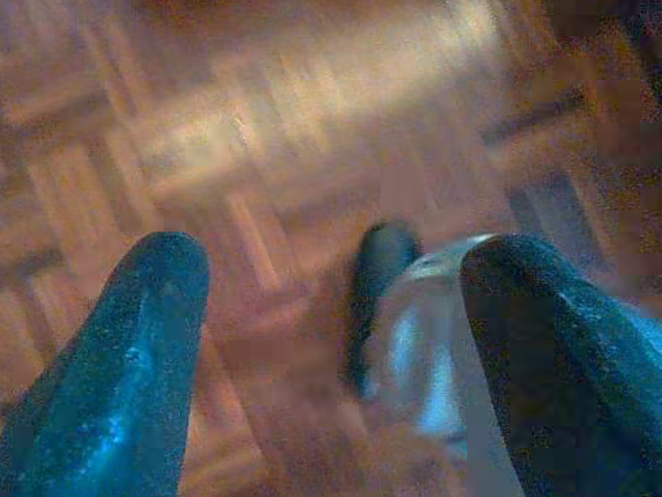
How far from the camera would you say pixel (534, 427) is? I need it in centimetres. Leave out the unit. 7.9
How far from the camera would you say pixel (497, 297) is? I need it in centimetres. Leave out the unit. 9.4
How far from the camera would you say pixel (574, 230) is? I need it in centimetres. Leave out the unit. 63.5
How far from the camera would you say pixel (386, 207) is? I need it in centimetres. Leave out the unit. 63.0
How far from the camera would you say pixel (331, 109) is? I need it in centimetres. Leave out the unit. 62.4
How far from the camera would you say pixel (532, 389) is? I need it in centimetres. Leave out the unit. 7.9
